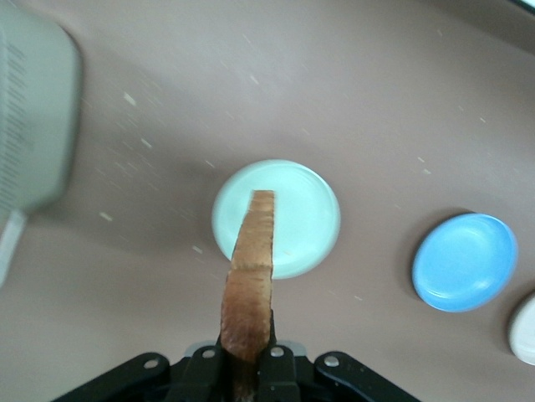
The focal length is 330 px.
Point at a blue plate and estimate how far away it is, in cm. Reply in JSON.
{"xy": [465, 261], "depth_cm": 60.4}
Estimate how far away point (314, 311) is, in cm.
60.9
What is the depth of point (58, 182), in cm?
45.0
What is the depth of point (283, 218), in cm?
53.9
